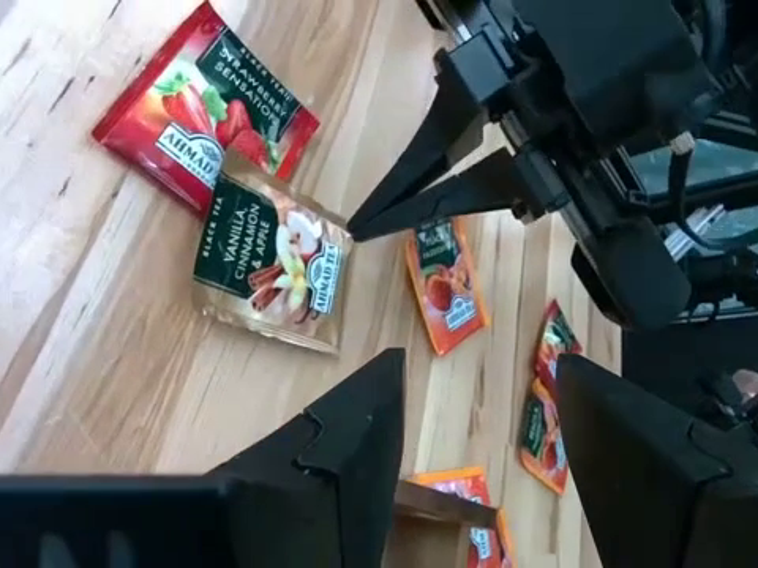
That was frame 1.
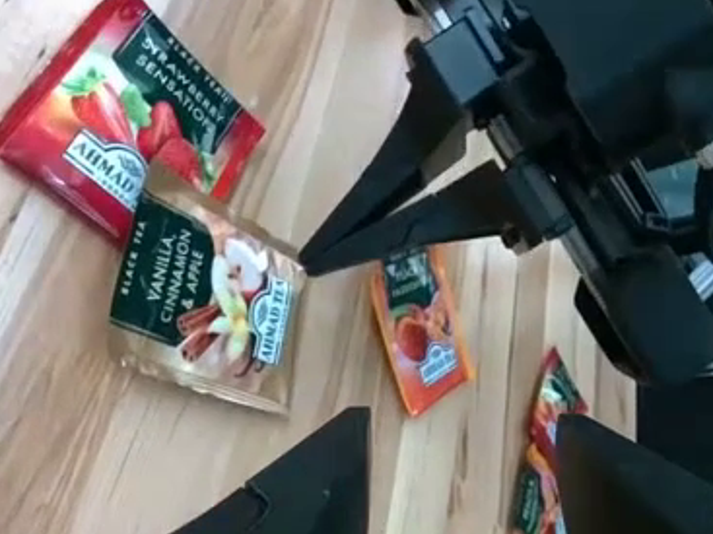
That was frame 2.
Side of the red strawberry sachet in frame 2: left.
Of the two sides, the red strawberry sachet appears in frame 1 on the left.
